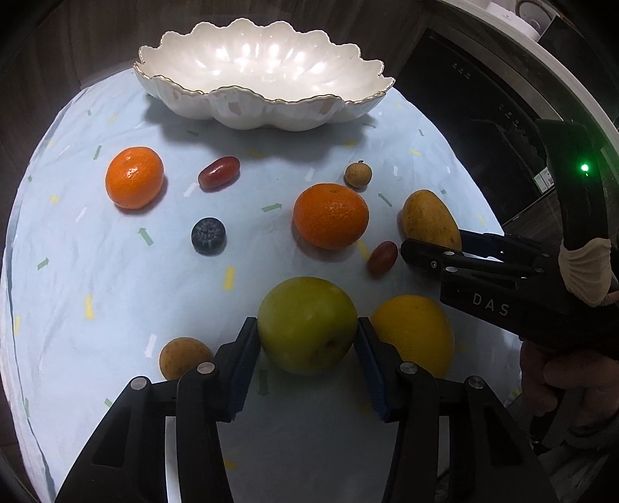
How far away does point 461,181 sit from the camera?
0.814 feet

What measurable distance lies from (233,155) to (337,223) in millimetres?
109

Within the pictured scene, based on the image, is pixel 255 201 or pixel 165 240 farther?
pixel 255 201

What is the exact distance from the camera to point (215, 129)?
181 millimetres

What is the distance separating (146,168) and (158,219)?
36 millimetres

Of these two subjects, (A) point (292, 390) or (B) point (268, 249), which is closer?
(A) point (292, 390)

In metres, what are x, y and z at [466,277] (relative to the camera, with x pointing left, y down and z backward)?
(-0.078, 0.007, -0.097)

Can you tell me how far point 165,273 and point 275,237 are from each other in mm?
75

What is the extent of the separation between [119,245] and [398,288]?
198mm

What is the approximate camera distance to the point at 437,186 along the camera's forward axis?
0.227 meters

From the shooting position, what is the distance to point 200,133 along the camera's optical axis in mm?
175

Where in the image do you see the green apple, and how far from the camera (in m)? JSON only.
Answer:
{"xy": [307, 325], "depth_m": 0.093}

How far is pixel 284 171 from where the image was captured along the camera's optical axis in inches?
7.09

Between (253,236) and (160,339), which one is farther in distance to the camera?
(253,236)

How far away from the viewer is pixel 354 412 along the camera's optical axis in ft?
0.391

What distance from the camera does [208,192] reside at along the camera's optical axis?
15.5 centimetres

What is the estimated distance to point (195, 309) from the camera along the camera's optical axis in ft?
0.403

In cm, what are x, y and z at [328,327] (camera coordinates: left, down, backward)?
(-0.9, 2.6, -9.5)
